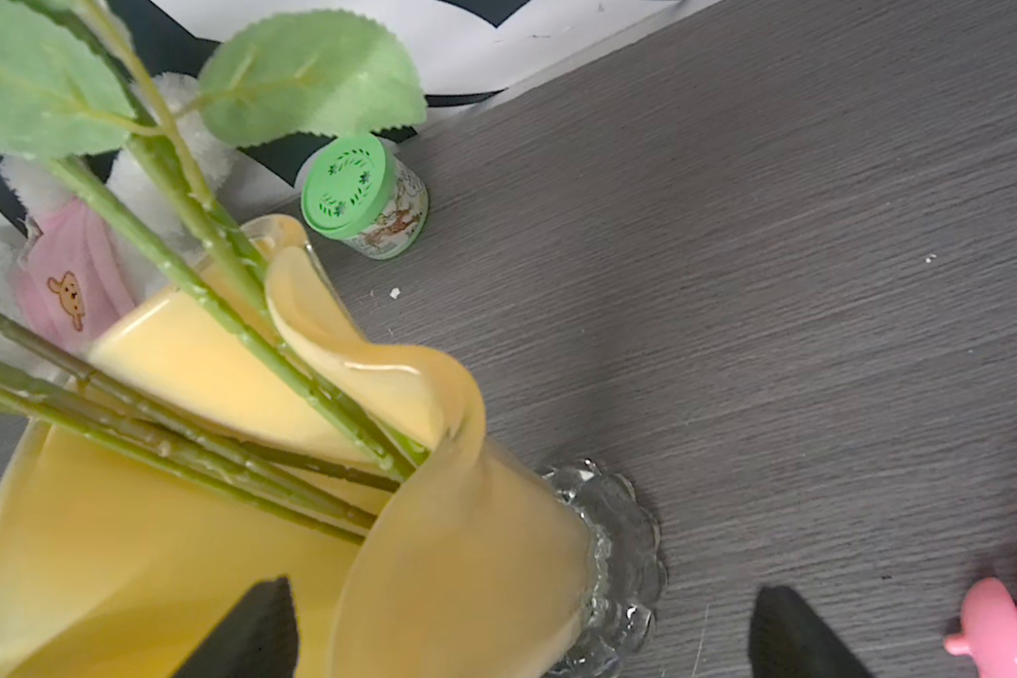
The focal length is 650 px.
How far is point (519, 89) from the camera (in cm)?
46.4
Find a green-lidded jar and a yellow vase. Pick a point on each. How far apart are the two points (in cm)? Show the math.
Green-lidded jar: pixel (365, 197), depth ≈ 40.8 cm
Yellow vase: pixel (113, 561), depth ≈ 17.3 cm
Gap in the image plane ≈ 10.6 cm
Depth gap = 40.8 − 17.3 = 23.5 cm
Straight-line distance = √(gap in the image plane² + depth gap²) = √(10.6² + 23.5²) = 25.8 cm
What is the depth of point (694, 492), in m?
0.309
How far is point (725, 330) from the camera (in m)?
0.332
